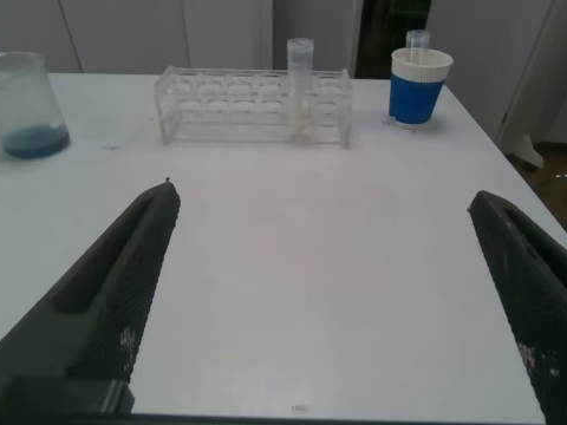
What's the 3D distance the spot at (x=228, y=215) to the spot at (x=443, y=218) (cm)? No need to be exact.
22 cm
Depth of the spot at (x=551, y=276) from the viewer (cm)? No need to be exact.
8 cm
How far from the spot at (x=288, y=269) is the spot at (x=411, y=378) (cm)? No need to be exact.
13 cm
